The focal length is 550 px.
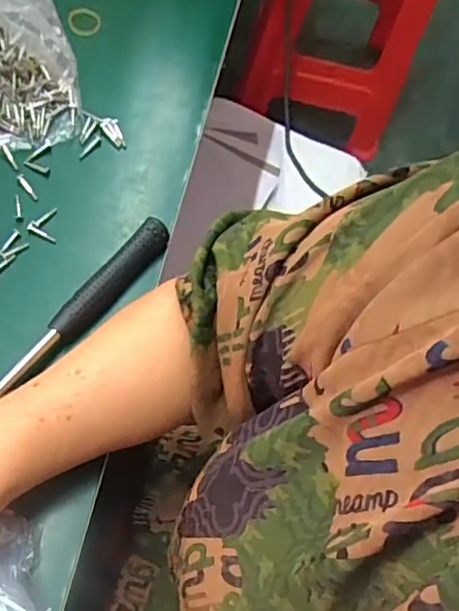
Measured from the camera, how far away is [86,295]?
44.2cm

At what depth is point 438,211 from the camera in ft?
0.846

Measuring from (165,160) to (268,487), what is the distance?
362mm

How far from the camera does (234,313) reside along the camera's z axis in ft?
1.148

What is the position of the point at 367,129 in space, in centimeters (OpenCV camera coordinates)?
(31.8, -39.5, 169.6)

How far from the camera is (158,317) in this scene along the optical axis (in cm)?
37.8

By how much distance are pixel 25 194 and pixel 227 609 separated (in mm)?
392

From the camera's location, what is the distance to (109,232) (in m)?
0.500

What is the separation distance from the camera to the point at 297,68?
5.196 feet

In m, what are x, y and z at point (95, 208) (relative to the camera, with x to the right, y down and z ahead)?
(-0.121, -0.077, 0.508)

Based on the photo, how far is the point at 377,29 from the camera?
1966 millimetres

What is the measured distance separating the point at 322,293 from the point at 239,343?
0.230ft

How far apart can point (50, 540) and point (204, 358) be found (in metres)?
0.172

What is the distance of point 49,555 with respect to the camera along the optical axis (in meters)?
0.348

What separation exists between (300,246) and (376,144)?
1457mm

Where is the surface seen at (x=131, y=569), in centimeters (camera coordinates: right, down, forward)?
(-9.1, 25.1, 47.1)

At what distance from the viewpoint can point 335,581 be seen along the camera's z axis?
202 mm
